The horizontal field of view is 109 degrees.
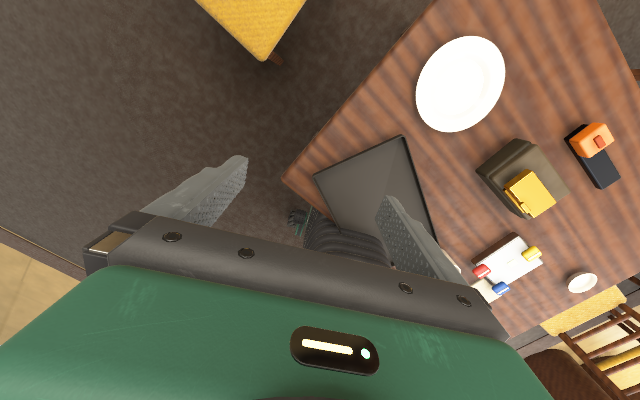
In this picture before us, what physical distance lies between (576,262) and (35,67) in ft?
9.018

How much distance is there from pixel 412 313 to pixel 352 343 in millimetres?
24

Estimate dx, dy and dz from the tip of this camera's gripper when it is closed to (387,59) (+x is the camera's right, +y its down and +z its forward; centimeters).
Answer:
(18.1, -36.1, 41.7)

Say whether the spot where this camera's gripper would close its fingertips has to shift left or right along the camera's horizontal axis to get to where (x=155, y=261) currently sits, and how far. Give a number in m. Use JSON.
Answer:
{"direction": "left", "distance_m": 0.036}

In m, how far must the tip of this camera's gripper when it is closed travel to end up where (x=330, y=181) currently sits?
0.560

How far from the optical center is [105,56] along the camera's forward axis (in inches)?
48.64

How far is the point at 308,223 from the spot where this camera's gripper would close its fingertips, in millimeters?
1019

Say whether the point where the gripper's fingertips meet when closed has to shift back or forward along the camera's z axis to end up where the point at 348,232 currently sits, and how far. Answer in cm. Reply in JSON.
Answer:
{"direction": "forward", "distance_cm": 62.0}

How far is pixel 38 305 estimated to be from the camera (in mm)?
2063

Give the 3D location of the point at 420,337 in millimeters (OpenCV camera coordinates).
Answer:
(25, 34, 56)

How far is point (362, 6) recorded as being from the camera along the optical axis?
1.139 metres

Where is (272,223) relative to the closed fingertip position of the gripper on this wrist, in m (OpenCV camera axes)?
(-0.342, 0.179, 1.486)

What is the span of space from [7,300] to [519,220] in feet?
12.395

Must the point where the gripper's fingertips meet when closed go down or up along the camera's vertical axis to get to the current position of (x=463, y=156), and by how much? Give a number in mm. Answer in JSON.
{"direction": "up", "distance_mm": 126}

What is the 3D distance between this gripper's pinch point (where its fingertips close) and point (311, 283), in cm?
12.6

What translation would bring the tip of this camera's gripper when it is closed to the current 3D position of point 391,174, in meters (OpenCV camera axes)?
(0.231, -0.073, 0.545)

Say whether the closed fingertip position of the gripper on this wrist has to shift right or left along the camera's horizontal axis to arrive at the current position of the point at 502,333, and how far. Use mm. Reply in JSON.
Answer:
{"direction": "right", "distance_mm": 57}

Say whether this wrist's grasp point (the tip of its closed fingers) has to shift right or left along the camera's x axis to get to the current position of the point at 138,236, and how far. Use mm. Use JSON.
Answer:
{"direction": "left", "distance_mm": 44}

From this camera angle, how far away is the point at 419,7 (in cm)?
113.9

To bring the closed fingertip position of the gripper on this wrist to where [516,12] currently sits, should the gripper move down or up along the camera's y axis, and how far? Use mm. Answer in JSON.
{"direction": "up", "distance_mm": 448}
